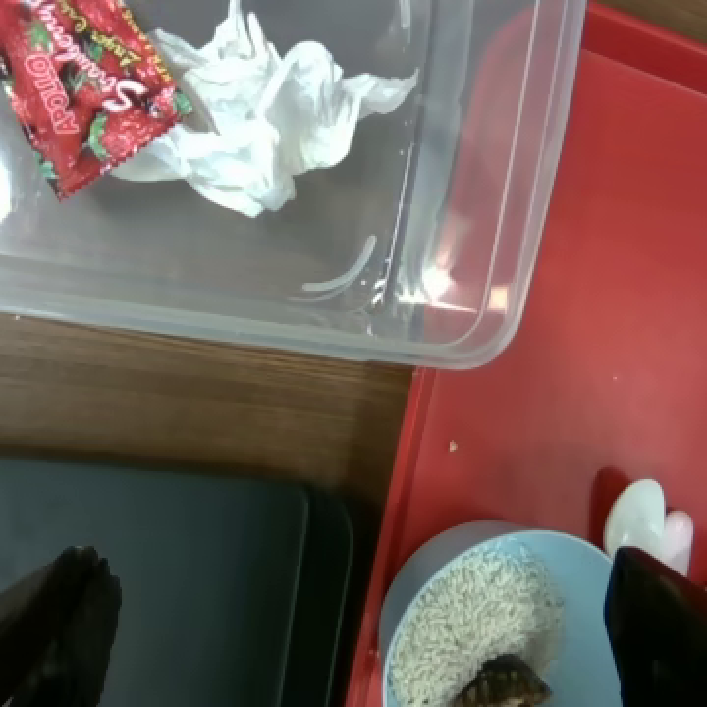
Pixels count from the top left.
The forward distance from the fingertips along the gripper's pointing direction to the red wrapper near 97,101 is 159 mm.
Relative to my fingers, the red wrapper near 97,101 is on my left.
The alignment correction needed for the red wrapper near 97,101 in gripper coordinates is 89 mm to the left and 55 mm up.
